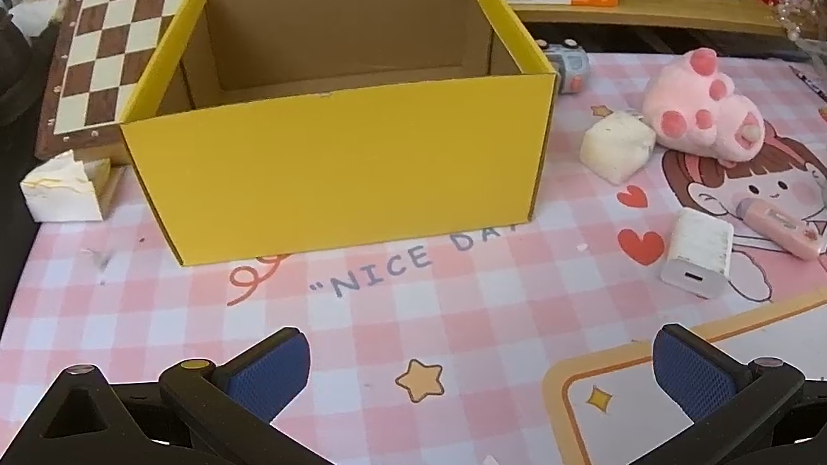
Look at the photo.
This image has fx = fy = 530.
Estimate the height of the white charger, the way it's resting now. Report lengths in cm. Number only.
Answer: 2.7
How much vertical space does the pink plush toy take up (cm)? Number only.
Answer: 8.0
